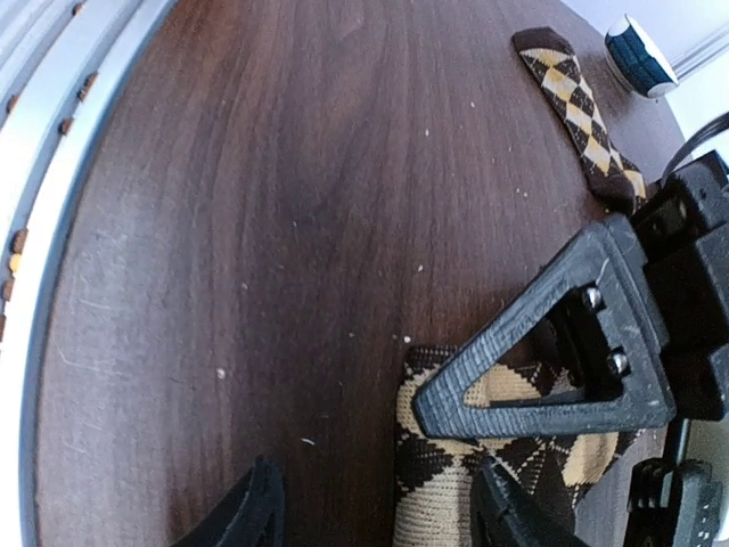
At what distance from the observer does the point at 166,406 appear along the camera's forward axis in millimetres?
96

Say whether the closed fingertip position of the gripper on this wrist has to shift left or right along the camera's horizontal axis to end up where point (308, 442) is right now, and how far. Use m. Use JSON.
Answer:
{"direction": "left", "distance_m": 0.021}

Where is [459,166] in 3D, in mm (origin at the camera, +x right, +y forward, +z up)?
(43, 177, 50)

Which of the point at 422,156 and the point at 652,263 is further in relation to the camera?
the point at 422,156

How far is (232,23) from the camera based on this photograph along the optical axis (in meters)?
0.15

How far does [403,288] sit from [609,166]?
0.692 feet

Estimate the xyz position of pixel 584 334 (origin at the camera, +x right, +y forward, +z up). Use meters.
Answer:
(0.071, 0.113, -0.021)

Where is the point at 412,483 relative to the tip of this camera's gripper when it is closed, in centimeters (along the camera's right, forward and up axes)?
(1.1, 1.4, -1.1)

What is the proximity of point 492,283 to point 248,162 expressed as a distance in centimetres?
11.1

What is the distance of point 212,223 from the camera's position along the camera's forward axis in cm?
11.8

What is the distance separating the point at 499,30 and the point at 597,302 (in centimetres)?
25.8

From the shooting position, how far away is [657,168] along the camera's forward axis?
33.4cm

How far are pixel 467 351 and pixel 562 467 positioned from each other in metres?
0.09

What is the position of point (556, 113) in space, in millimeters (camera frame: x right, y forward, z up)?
(137, 246, 116)

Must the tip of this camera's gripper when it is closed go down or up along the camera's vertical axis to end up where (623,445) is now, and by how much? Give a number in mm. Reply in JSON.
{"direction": "down", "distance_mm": 32}

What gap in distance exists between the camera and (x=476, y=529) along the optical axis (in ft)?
0.29

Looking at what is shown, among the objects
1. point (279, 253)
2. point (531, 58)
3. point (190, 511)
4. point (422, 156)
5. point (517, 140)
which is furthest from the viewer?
point (531, 58)

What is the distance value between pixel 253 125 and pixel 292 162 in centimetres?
2.2

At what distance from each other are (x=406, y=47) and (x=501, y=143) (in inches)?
3.01

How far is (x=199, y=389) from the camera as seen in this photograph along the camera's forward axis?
10.2cm

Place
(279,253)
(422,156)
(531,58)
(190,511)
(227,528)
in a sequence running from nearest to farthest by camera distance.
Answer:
1. (227,528)
2. (190,511)
3. (279,253)
4. (422,156)
5. (531,58)

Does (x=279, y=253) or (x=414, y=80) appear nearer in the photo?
(x=279, y=253)

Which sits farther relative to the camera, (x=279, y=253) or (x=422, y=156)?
(x=422, y=156)

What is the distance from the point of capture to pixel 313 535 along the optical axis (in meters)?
0.10

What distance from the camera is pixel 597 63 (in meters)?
0.35

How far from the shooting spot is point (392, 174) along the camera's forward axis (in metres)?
0.16

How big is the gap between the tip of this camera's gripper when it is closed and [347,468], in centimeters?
2.4
